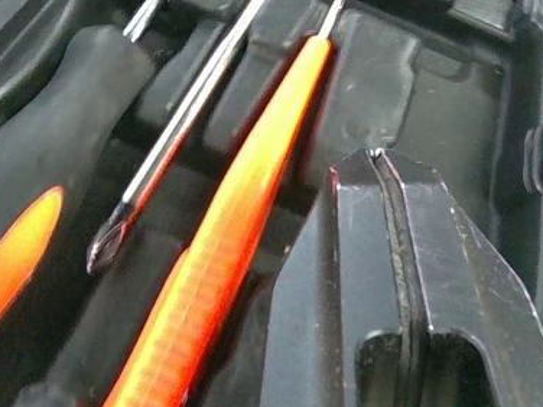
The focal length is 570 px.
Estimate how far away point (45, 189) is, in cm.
10.5
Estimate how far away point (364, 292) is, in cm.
6.1
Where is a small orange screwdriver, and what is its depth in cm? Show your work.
Position in the image: (221, 290)
Endpoints: (183, 252), (243, 281)
Size in pixels = √((243 - 183)² + (281 - 252)²) = 67 px
Physical size ≈ 1.3 cm
Depth = focal length × physical size / size in pixels = 570 × 1.3 / 67 = 11.1 cm
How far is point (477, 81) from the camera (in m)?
0.165
